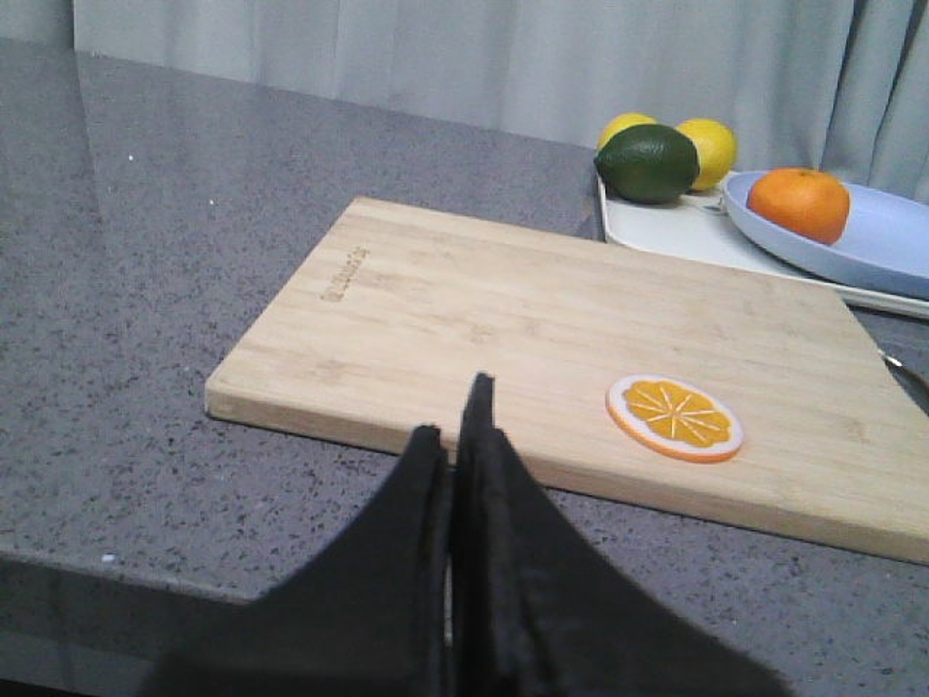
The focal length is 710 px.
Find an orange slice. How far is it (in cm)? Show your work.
Position in the image: (669, 414)
Endpoints: (611, 386), (738, 450)
Apparent span = √((738 − 611)² + (450 − 386)²) = 142 px
Actual span ≈ 5.8 cm
Distance from the camera = focal length × actual span / apparent span = 710 × 5.8 / 142 = 29.0 cm
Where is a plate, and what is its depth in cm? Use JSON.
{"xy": [881, 247], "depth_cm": 61.5}
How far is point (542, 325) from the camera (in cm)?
36.9
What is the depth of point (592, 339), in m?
0.36
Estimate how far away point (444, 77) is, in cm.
75.5
